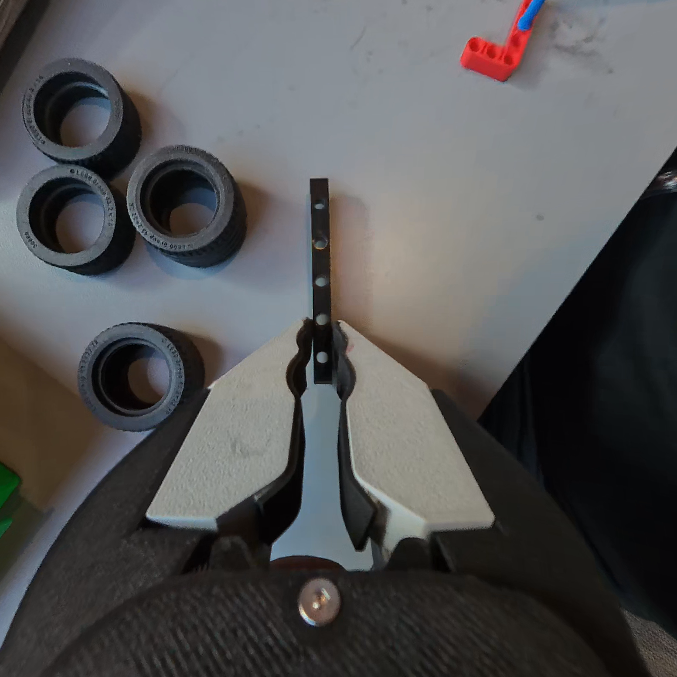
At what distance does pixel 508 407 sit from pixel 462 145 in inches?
5.78

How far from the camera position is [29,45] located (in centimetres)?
15.8

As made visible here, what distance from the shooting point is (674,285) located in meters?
0.16

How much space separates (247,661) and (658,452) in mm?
195

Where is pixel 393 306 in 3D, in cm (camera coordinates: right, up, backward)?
(2.4, 1.4, -16.1)

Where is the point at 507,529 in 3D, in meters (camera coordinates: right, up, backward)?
(0.030, -0.034, -0.062)

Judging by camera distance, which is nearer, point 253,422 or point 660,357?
point 253,422

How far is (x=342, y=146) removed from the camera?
0.536ft

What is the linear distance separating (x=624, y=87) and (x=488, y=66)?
0.06 metres

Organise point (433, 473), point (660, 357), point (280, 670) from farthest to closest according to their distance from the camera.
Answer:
point (660, 357) > point (433, 473) > point (280, 670)

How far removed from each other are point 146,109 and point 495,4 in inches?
6.43

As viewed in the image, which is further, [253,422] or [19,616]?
[253,422]

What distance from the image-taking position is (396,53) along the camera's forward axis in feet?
0.55

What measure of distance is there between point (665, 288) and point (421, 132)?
0.13m

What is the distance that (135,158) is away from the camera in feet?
0.52

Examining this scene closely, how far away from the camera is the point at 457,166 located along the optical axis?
6.51 inches

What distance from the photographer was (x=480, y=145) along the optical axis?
0.17 metres

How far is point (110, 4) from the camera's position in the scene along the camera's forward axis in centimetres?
16.1

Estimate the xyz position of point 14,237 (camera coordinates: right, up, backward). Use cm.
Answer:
(-14.6, 4.5, -15.4)

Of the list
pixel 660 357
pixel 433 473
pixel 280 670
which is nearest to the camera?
pixel 280 670

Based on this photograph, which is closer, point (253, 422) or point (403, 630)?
point (403, 630)

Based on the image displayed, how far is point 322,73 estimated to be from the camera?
16.4 centimetres

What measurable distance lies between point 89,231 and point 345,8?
152 millimetres
